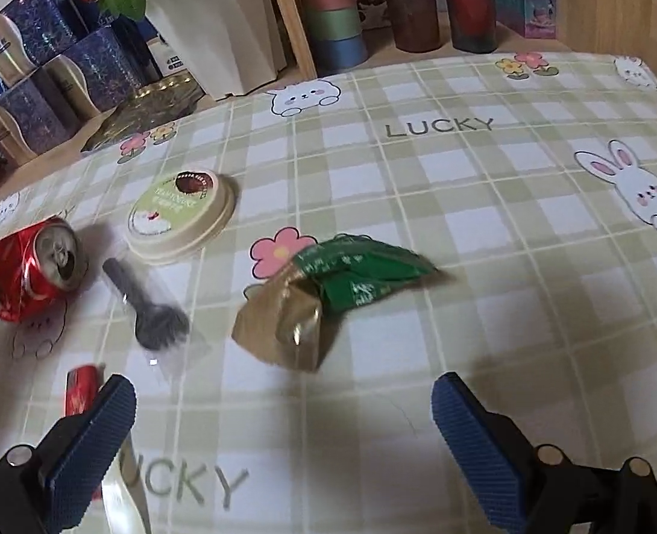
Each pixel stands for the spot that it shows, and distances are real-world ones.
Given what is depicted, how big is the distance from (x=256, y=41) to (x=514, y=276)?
1.328ft

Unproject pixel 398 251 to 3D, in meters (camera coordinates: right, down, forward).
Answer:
(0.035, -0.008, 0.181)

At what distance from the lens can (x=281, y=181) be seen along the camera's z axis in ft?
0.87

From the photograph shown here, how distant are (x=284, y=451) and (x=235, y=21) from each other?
44.3 centimetres

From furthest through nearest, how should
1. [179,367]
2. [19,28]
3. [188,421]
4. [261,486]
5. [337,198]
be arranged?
1. [19,28]
2. [337,198]
3. [179,367]
4. [188,421]
5. [261,486]

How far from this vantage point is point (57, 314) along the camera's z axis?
0.23 metres

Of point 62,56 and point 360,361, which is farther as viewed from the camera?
point 62,56

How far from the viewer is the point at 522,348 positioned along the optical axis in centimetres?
15.7

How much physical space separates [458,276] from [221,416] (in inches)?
5.51

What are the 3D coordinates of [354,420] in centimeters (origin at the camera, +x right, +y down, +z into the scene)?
(1.2, 6.7, 15.3)

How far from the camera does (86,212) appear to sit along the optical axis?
310mm

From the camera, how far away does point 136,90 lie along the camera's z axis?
581mm

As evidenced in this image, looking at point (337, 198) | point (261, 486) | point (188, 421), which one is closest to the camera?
point (261, 486)

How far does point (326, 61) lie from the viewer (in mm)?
431

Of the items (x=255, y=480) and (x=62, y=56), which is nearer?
(x=255, y=480)

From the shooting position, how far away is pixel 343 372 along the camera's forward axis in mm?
169

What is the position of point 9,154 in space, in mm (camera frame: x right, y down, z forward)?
(-698, -261, 569)

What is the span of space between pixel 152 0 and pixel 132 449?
1.444ft

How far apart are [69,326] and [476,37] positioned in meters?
0.56

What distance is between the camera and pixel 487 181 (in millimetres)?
228

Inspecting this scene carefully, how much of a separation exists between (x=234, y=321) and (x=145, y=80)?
0.62 m

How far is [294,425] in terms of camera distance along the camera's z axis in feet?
0.51

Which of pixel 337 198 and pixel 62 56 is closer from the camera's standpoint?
pixel 337 198
